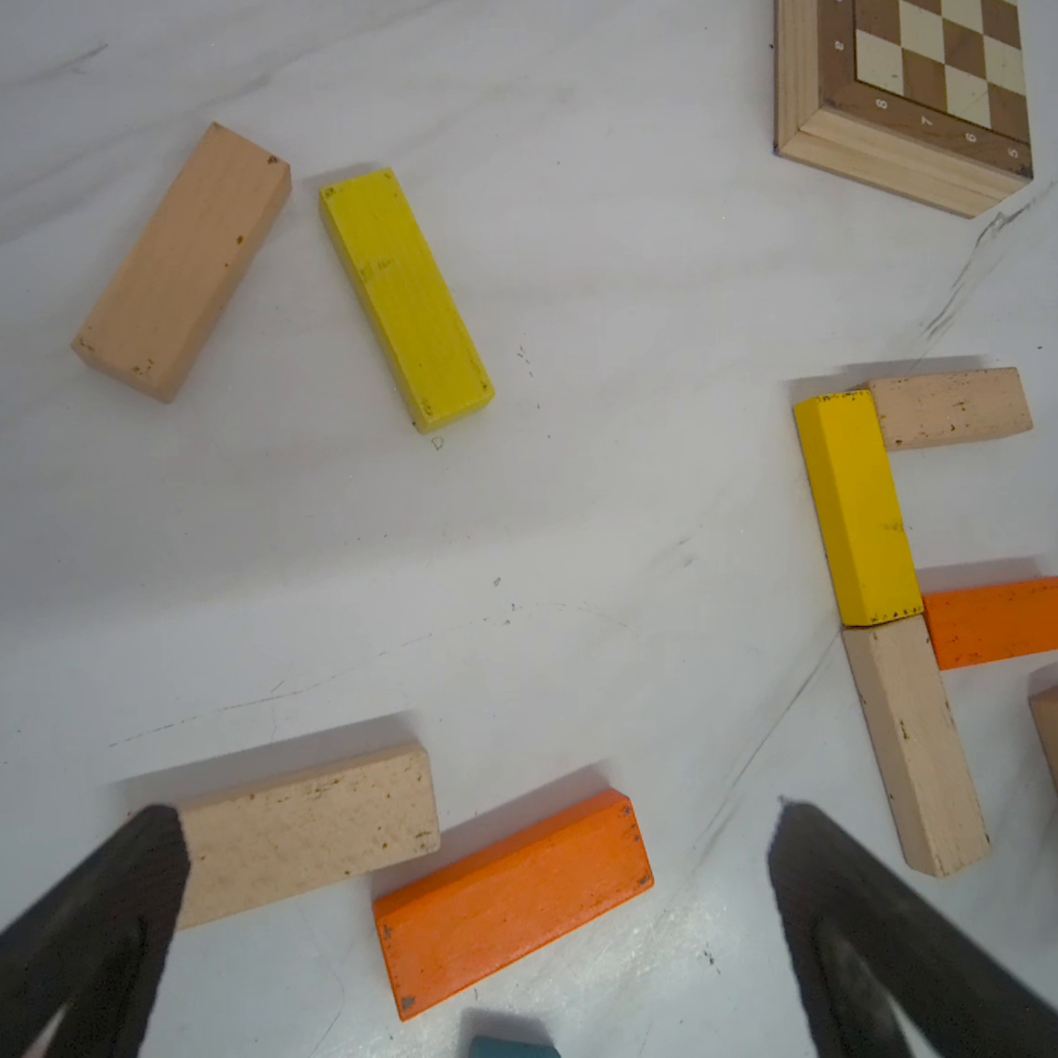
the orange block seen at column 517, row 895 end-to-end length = 8.7 cm
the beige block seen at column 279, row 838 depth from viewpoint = 18.0 cm
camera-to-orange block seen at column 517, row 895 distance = 19.4 cm
